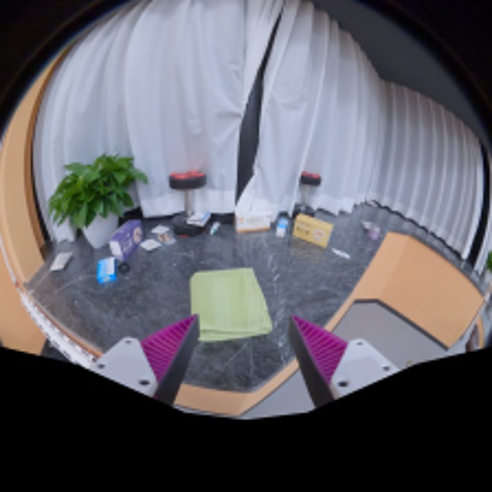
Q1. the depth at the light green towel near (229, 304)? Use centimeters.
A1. 49.0cm

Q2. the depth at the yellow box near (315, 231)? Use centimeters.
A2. 83.2cm

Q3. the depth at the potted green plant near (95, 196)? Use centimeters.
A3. 51.6cm

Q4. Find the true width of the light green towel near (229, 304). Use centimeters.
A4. 19.6cm

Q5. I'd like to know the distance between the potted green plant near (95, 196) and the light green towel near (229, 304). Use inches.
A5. 23.7in

